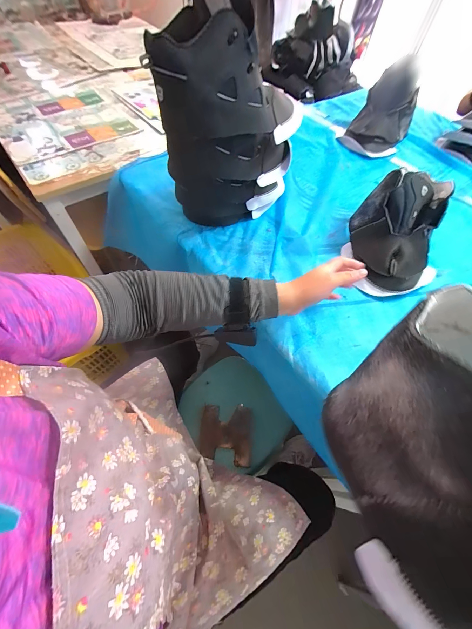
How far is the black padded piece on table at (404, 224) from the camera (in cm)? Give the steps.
Opposite edges: (405, 169), (376, 296)
Real span ≈ 27.9 cm
Span in pixels = √((405 - 376)² + (296 - 169)²) = 130 px
Focal length ≈ 260 px
Depth = focal length × real span / span in pixels = 260 × 27.9 / 130 = 55.8 cm
